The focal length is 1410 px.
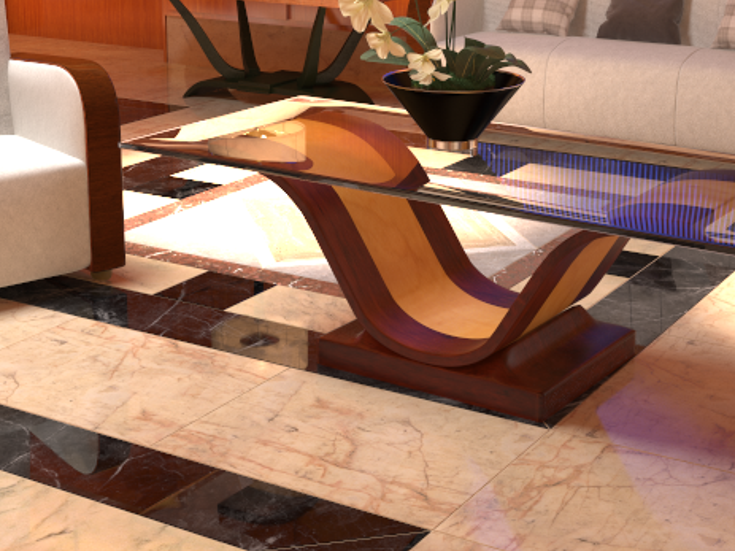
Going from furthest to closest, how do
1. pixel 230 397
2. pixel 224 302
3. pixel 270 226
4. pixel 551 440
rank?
1. pixel 270 226
2. pixel 224 302
3. pixel 230 397
4. pixel 551 440

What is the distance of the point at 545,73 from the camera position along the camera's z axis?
17.6 ft

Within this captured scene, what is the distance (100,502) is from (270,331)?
3.06 feet

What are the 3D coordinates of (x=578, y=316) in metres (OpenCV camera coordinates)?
(0.50, 0.10, 3.33)

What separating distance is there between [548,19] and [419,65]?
2.79 meters

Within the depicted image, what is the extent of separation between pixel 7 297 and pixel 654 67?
2573 millimetres

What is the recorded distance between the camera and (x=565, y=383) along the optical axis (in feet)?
10.1

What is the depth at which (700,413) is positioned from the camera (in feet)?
10.0

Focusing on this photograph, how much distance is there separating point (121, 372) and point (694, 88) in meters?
2.65

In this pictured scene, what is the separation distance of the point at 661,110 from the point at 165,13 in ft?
10.2

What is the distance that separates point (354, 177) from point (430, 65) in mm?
302

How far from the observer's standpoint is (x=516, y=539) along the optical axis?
8.33 feet

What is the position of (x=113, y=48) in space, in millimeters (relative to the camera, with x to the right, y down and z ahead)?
(-1429, -1273, 7832)

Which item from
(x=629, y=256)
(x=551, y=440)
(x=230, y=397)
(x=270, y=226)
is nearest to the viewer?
(x=551, y=440)

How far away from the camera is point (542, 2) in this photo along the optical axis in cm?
557

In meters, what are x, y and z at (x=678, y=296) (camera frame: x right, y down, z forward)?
(0.83, 0.05, 3.77)

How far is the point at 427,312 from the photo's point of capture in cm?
333

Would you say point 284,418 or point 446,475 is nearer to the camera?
point 446,475

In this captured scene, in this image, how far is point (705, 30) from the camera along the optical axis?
17.7 feet

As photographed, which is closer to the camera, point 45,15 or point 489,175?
point 489,175

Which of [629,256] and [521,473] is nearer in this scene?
[521,473]

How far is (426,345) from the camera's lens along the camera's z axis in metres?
3.17

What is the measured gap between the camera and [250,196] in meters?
4.76
